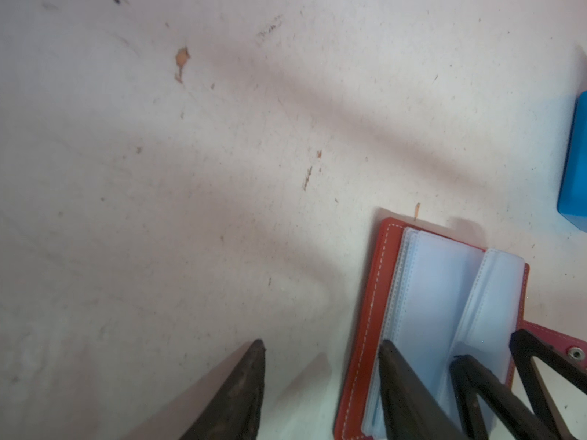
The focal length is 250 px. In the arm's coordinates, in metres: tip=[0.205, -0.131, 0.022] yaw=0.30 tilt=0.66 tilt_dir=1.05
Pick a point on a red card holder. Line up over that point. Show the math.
Red card holder: pixel (355, 390)
Where the gripper would land: (303, 340)
Gap right in the image ≈ 0.025 m
Gap up in the image ≈ -0.025 m
Image right, in the arm's axes = (cos(yaw), sin(yaw)) = (cos(0.30), sin(0.30)) = (0.955, 0.296)
Image up, in the arm's axes = (-sin(yaw), cos(yaw)) = (-0.296, 0.955)
Move = gap right * image right + gap up * image up = 0.025 * (0.955, 0.296) + (-0.025) * (-0.296, 0.955) = (0.031, -0.016) m
New position = tip + move = (0.205, -0.131) + (0.031, -0.016) = (0.236, -0.147) m
Length of the move = sqrt(0.031^2 + (-0.016)^2) = 0.035 m
Already lined up (within 0.02 m)? 0.035 >= 0.02, so no
